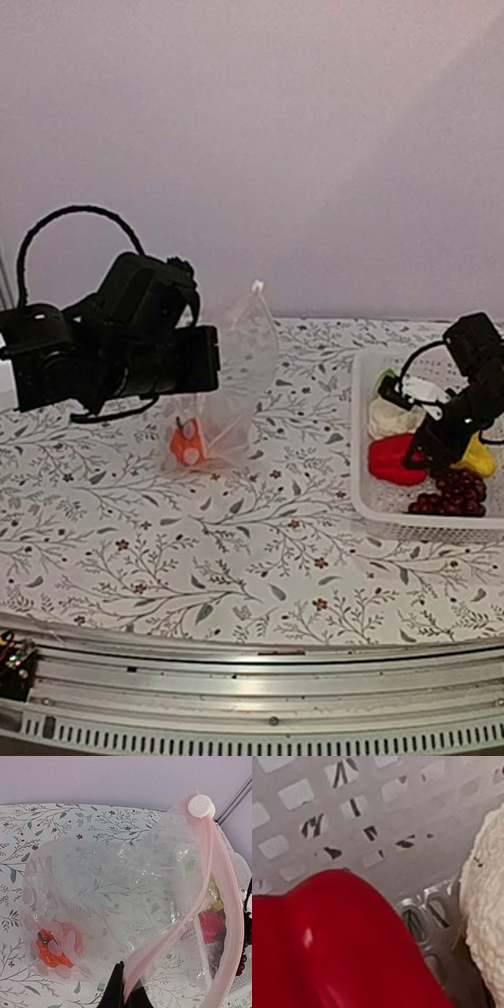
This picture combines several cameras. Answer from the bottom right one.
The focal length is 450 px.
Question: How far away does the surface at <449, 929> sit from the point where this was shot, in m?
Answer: about 0.15 m

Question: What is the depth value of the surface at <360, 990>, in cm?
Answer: about 8 cm

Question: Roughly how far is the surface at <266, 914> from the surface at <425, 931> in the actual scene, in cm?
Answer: about 7 cm

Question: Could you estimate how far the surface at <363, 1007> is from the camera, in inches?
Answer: about 3 in

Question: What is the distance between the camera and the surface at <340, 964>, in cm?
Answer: about 8 cm

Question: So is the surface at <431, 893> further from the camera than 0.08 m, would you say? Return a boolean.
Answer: true

